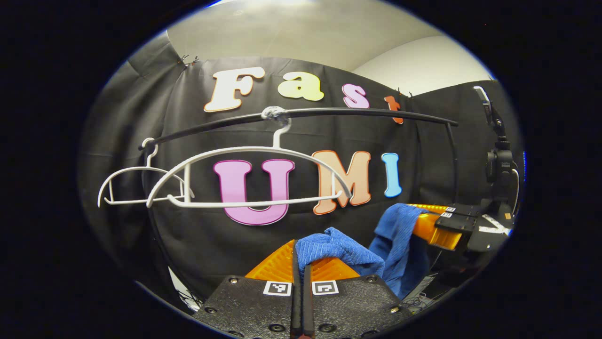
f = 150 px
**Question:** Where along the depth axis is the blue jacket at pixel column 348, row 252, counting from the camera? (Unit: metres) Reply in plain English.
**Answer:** I'd say 0.115 m.

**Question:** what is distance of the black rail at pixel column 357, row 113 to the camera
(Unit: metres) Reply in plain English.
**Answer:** Around 0.236 m.

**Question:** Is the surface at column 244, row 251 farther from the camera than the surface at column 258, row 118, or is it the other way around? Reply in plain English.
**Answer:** Farther: the surface at column 244, row 251

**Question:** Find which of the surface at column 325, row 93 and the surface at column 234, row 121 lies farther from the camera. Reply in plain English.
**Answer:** The surface at column 325, row 93 is the more distant one.

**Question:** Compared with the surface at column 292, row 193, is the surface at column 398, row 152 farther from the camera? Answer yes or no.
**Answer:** yes

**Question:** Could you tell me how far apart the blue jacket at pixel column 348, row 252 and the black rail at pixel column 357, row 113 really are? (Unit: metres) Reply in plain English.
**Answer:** About 0.242 m, straight-line.

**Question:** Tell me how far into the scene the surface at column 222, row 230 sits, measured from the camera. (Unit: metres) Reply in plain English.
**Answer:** Estimated at 0.473 m.

